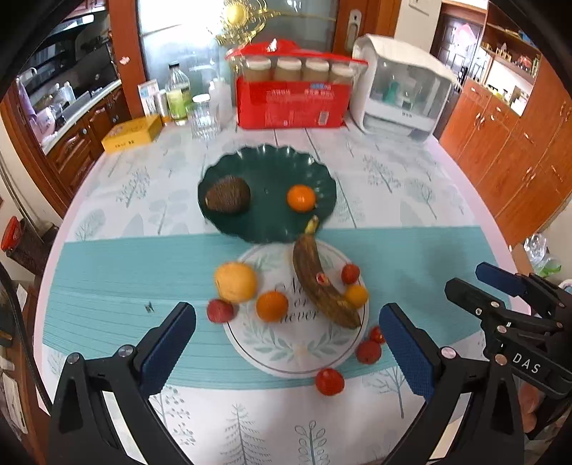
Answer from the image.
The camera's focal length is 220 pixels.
**Question:** Where along the depth axis is pixel (261,312), counting from the camera, in m? Format: JSON
**Answer:** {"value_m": 0.249}

**Question:** Is pixel (293,295) nearer to the point the photo was taken from than pixel (397,323)? Format: JSON
**Answer:** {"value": false}

**Question:** Which is further off, pixel (357,214) or pixel (216,300)? Format: JSON
**Answer:** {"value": "pixel (357,214)"}

